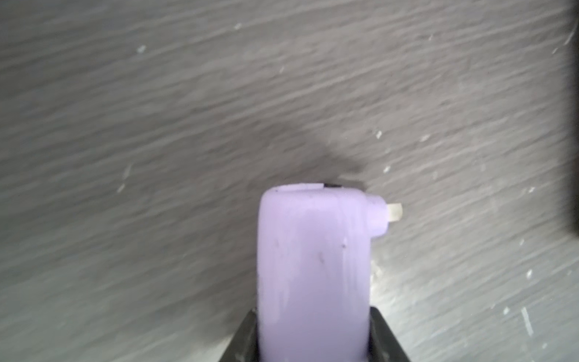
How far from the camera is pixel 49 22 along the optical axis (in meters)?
0.085

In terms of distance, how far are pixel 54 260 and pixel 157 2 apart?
0.090 meters

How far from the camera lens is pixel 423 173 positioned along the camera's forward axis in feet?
0.342

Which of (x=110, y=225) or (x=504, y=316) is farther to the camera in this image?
(x=504, y=316)

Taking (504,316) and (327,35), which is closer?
(327,35)

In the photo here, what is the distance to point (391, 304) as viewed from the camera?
0.356ft

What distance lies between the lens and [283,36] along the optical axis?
9.3 cm

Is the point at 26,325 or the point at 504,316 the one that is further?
the point at 504,316

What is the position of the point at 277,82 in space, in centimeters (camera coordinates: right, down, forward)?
(-0.4, -3.5, 9.4)

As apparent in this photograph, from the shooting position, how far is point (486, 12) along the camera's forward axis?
0.329 feet

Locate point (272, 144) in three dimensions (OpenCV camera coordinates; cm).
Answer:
(-0.6, -1.3, 9.6)

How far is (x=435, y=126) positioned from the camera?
10.3cm

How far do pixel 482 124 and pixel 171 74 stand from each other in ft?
0.426

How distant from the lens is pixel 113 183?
0.092 m

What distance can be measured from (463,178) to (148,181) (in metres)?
0.130

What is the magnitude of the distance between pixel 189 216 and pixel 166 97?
41mm

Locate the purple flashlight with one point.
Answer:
[311, 253]

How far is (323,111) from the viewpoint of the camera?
9.7 cm
